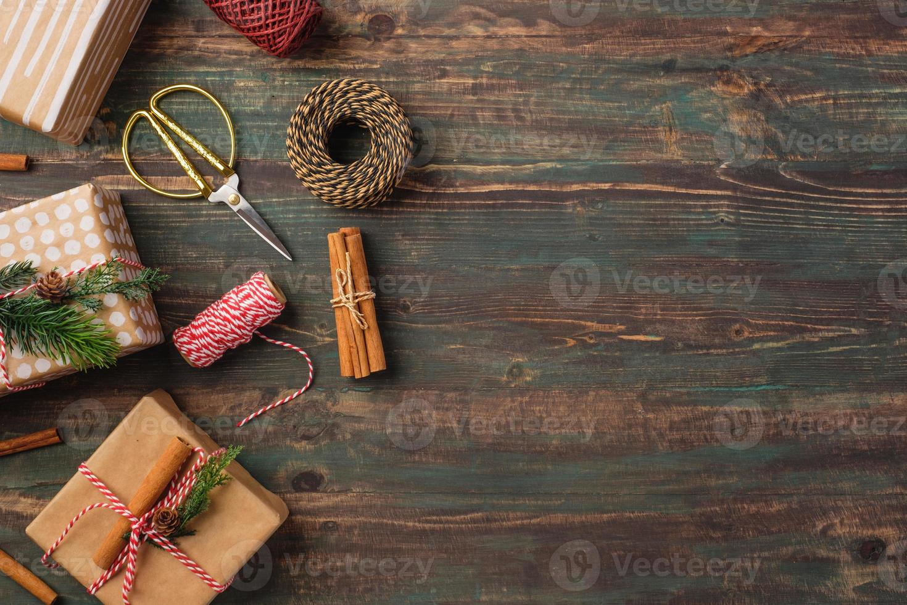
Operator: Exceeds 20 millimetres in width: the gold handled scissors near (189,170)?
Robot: yes
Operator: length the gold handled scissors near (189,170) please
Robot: 120 millimetres
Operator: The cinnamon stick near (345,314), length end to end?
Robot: 82 millimetres
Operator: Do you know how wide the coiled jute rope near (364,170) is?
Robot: 73 millimetres
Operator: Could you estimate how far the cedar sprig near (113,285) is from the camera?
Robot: 403 millimetres
